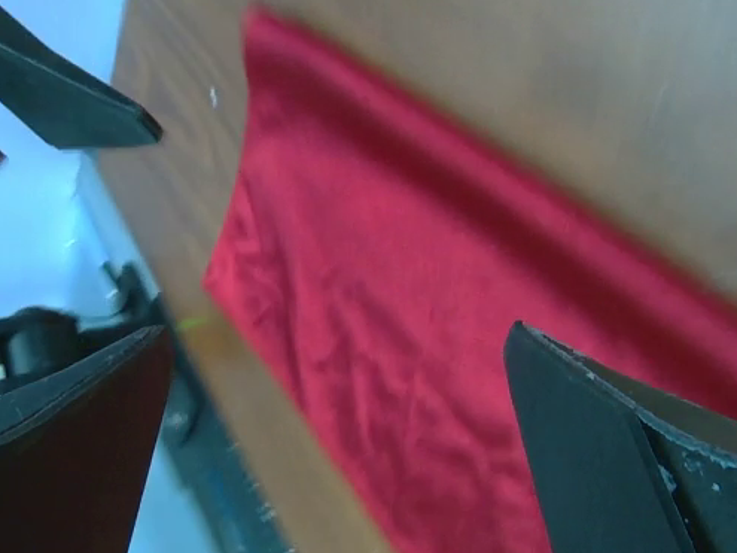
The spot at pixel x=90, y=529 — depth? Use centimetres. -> 10.1 cm
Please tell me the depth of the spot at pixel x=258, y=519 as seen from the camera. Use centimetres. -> 46.0 cm
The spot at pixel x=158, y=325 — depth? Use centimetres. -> 57.3 cm
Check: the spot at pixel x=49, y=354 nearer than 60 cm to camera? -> yes
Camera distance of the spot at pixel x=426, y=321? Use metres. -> 0.310 m
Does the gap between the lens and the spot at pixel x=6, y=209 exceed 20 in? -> yes
